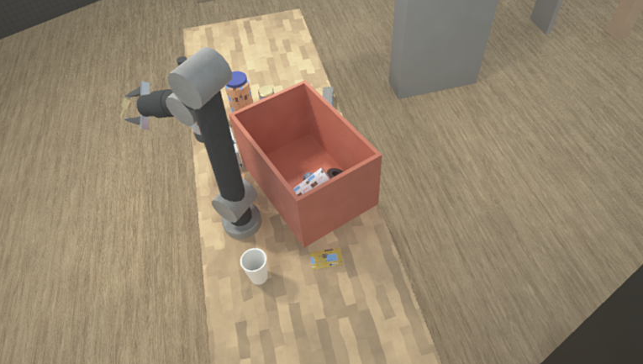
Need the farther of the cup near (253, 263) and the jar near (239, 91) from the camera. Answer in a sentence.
My answer is the jar.
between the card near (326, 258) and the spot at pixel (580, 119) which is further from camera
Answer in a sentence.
It's the spot at pixel (580, 119).
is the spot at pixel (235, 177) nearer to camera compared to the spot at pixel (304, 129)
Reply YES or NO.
YES
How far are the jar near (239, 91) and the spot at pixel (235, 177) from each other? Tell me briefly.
Approximately 0.49 m.
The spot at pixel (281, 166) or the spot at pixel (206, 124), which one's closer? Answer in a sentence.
The spot at pixel (206, 124) is closest.
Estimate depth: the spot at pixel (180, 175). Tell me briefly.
Somewhere near 2.28 m.
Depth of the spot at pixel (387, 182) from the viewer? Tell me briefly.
Estimated at 2.18 m.
